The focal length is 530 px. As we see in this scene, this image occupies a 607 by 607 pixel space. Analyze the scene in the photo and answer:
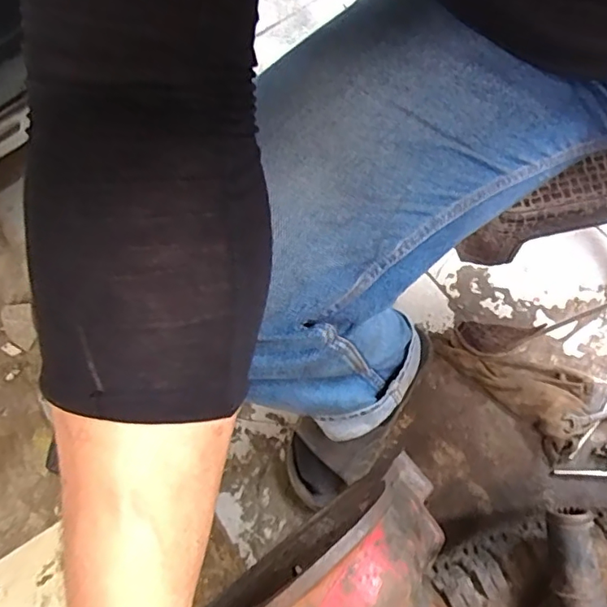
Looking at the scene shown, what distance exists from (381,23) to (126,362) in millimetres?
271

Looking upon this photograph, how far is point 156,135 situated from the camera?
0.225 metres

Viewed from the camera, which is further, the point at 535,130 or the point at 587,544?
the point at 587,544

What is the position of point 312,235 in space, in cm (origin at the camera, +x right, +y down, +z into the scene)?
(0.6, -4.0, 30.9)

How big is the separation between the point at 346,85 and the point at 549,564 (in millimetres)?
464

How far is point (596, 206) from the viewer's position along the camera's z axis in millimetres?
502

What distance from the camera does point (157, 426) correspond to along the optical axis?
225 millimetres

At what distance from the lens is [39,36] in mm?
217

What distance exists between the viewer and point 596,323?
0.726 metres

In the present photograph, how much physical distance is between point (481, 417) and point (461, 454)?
5.8 cm

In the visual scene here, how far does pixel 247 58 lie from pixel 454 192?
0.190m

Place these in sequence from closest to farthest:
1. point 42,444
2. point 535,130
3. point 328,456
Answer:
point 535,130 → point 328,456 → point 42,444

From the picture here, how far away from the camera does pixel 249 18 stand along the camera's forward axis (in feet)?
0.754

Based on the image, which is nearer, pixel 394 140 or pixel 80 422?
pixel 80 422

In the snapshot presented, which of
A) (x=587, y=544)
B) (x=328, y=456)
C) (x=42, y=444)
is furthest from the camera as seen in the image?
(x=42, y=444)

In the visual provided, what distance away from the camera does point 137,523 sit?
0.221m

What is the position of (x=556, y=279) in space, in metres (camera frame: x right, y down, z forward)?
(0.374, -0.035, 0.759)

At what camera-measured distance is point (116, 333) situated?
0.721ft

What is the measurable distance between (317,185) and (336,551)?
0.648 feet

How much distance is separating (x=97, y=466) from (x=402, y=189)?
23.4 centimetres

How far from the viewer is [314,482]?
27.36 inches

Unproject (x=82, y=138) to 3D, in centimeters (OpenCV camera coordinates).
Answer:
(-9.1, -6.8, 22.7)
